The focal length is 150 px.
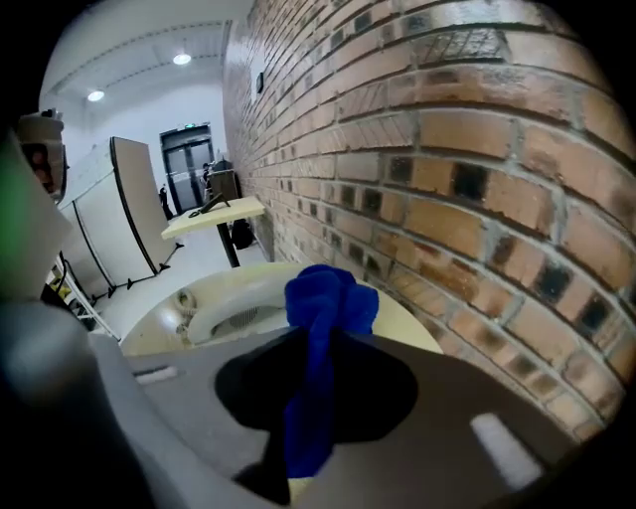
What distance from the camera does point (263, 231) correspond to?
1.347m

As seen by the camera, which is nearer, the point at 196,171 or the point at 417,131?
the point at 417,131

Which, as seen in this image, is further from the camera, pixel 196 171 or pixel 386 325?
pixel 196 171

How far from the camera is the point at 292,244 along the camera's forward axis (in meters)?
0.724

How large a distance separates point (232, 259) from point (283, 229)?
2.079 ft

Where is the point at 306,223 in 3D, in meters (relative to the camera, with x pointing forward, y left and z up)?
(0.519, 0.044, 0.109)

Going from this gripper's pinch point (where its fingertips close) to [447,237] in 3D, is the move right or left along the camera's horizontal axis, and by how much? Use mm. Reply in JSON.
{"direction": "right", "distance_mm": 179}

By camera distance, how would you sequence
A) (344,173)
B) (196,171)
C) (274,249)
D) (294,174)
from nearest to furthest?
(344,173)
(294,174)
(274,249)
(196,171)

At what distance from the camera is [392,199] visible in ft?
0.728

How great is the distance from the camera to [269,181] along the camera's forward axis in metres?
0.759

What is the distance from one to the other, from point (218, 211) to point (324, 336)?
41.71 inches

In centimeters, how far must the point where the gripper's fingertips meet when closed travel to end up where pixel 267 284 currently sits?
10.0

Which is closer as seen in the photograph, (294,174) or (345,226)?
(345,226)

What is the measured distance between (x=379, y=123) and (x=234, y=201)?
1.223 meters

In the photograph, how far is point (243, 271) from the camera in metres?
0.357

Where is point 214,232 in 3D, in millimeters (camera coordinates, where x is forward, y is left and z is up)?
(2568, 2051, 431)

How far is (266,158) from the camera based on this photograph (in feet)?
2.255

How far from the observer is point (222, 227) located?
0.968m

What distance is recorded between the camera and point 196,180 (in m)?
3.825

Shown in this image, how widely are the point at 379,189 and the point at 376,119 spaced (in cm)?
11.8

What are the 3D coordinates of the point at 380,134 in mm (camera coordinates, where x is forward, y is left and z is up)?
(192, -97, 191)

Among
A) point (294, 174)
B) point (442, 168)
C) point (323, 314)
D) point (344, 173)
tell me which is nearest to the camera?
point (323, 314)

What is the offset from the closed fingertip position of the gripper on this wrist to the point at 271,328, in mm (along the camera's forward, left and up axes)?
(60, 50, -37)

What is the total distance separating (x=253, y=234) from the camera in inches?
83.20

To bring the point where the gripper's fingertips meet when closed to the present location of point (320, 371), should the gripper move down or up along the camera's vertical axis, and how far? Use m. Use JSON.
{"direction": "down", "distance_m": 0.031}

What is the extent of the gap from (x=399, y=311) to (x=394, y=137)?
29.1 cm

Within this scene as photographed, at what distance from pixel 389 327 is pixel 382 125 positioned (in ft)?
1.072
